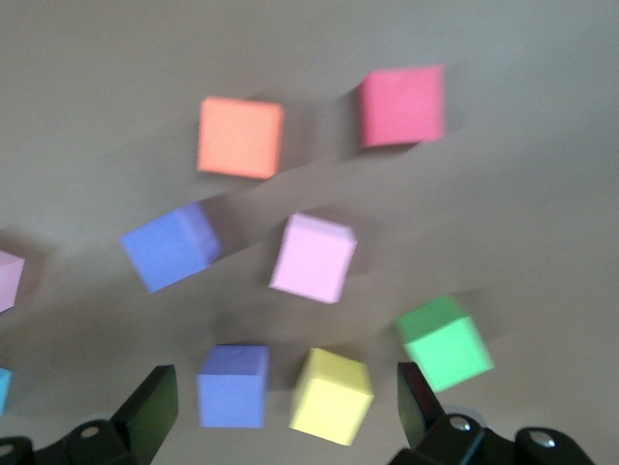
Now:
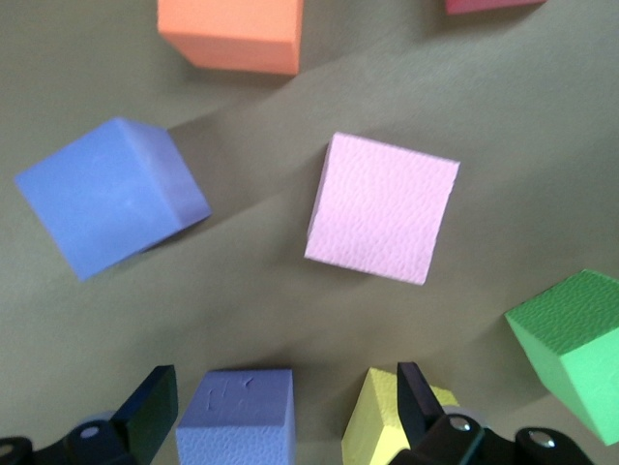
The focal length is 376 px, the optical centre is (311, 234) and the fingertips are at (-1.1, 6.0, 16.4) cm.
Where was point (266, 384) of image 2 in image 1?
[251, 354]
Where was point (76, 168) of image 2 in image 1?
[152, 234]
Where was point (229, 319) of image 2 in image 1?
[230, 314]
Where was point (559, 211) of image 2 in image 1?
[429, 260]
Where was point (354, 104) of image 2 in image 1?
[308, 192]
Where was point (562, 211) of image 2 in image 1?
[431, 260]
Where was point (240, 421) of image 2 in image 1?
[234, 373]
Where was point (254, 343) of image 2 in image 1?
[245, 329]
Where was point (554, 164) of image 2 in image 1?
[427, 232]
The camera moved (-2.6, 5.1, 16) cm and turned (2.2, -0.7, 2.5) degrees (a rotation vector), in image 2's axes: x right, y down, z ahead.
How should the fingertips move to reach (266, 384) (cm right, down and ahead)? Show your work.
In image 1: (251, 354)
Lens distortion: small, but there's too little parallax to triangulate reliably
Depth ≈ 24.3 cm
Right of the camera = (x - centre x) × depth / focal length = (266 - 311) × 24.3 / 376 = -2.9 cm
Down from the camera = (y - centre y) × depth / focal length = (384 - 234) × 24.3 / 376 = 9.7 cm
Offset = (right, down, depth) - fingertips = (-2.9, 9.7, 24.3) - (-1.1, 6.0, 16.4) = (-1.8, 3.7, 7.9) cm
Is that point where the fingertips would close? no
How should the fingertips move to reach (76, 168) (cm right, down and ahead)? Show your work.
In image 1: (152, 234)
Lens distortion: small
Without the rotation = (152, 234) rotated by (-2.2, 0.7, -2.5) degrees = (158, 255)
Shift in y = 255 - 168 = 87 px
Pixels from centre = 255 - 234 = 21 px
Depth = (focal length × move down - pixels from centre × move ahead) / shift = (376 × 5.1 - 21 × 16) / 87 = (1917.6 - 336) / 87 = 1581.6 / 87 = 18.2 cm
Right of the camera = (x - centre x) × depth / focal length = (76 - 311) × 18.2 / 376 = -11.4 cm
Down from the camera = (y - centre y) × depth / focal length = (168 - 234) × 18.2 / 376 = -3.2 cm
Offset = (right, down, depth) - fingertips = (-11.4, -3.2, 18.2) - (-1.1, 6.0, 16.4) = (-10.3, -9.2, 1.8) cm
Is that point where the fingertips would close? no
